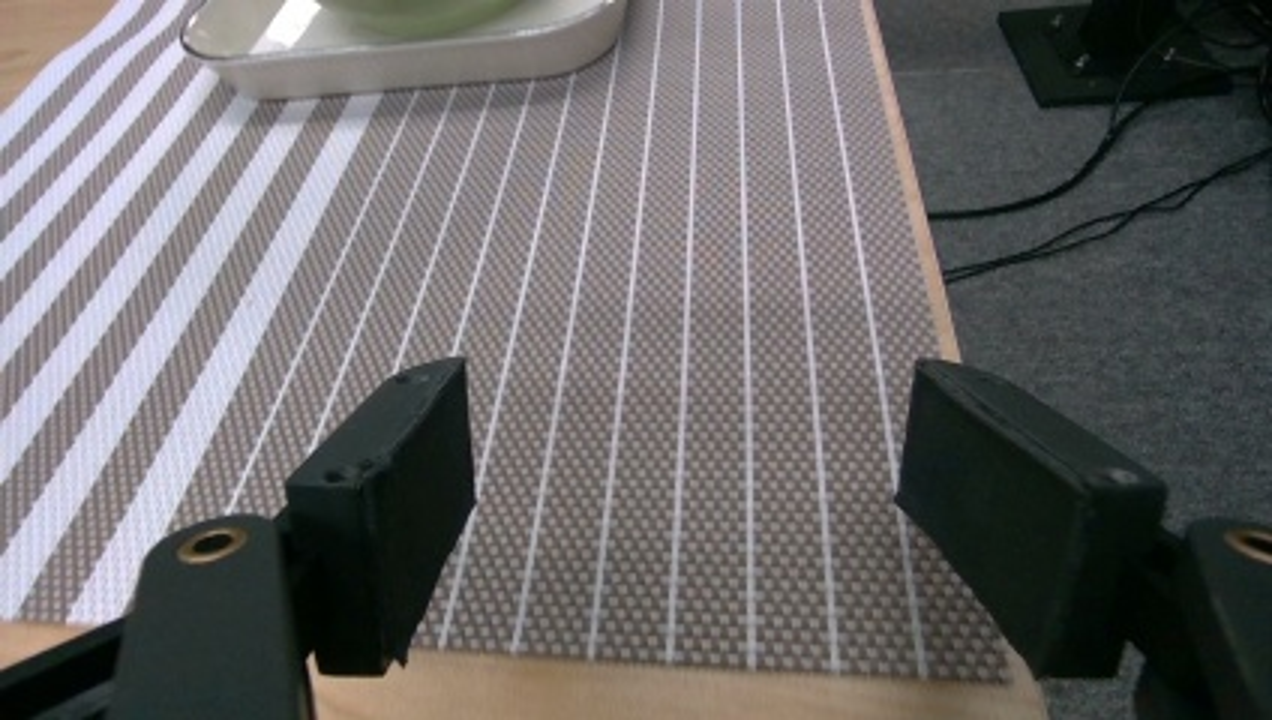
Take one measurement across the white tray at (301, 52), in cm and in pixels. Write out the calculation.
Actual span ≈ 13.6 cm
Edge pixels: (187, 49), (607, 49)
Apparent span = 607 - 187 = 420 px
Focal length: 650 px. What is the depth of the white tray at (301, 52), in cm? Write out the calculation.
Depth = focal length * actual span / apparent span = 650 * 13.6 / 420 = 21.0 cm
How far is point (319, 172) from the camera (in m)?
0.193
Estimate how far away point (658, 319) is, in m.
0.146
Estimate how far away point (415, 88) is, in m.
0.209
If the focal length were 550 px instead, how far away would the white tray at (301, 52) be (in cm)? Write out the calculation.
Depth = focal length * actual span / apparent span = 550 * 13.6 / 420 = 17.8 cm
